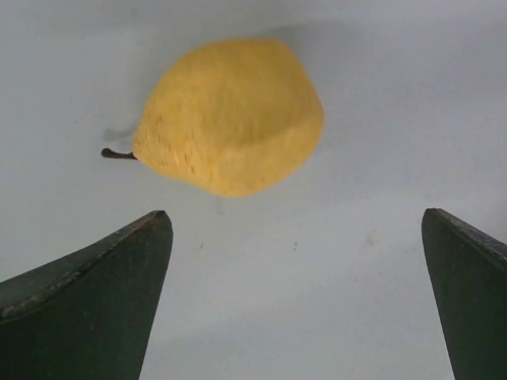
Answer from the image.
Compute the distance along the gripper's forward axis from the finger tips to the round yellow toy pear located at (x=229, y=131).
4.8 centimeters
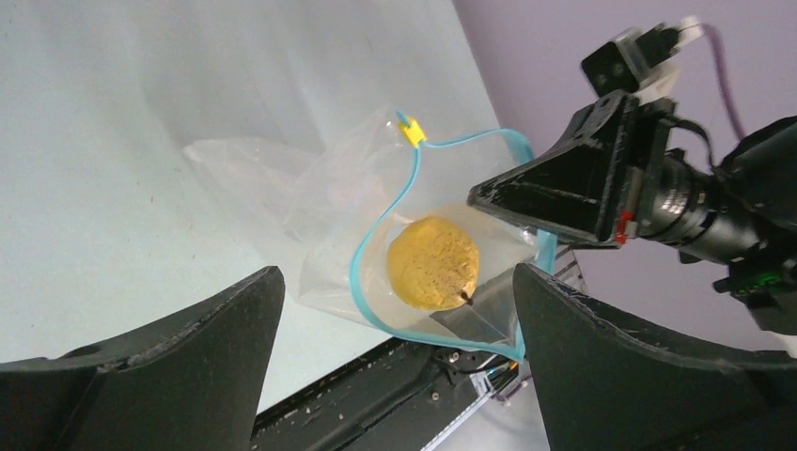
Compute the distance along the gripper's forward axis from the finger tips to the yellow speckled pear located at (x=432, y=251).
9.0 centimeters
